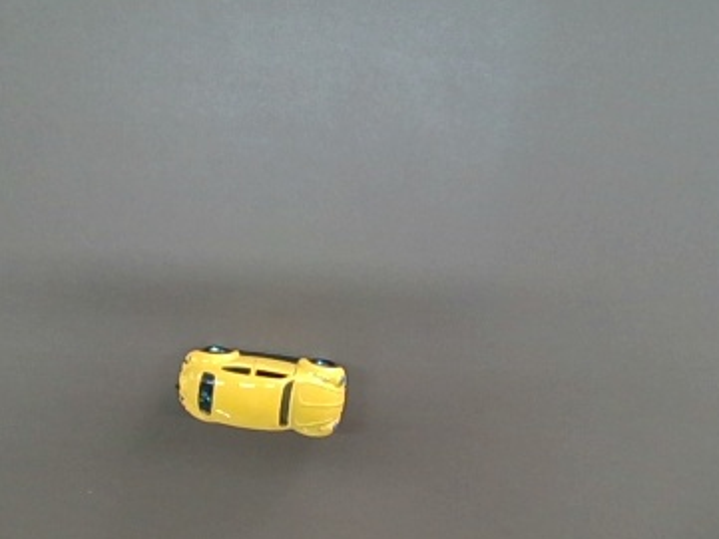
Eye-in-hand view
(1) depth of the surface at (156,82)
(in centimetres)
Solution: About 46.6 centimetres.
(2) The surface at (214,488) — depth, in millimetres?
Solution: The depth is 507 millimetres.
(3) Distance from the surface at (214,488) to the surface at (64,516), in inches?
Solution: Best guess: 4.2 inches.
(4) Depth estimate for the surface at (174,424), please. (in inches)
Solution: I'd estimate 19.6 inches.
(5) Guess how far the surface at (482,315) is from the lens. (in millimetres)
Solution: I'd estimate 503 millimetres.
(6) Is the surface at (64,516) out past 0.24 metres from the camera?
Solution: yes
